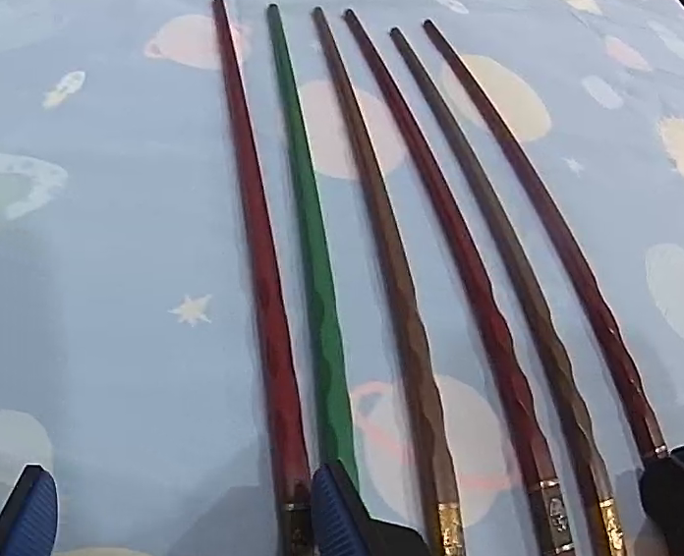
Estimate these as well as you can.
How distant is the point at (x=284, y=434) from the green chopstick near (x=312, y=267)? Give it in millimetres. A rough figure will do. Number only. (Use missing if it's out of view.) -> 49
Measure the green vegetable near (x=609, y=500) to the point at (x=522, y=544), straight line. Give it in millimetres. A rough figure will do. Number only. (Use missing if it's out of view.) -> missing
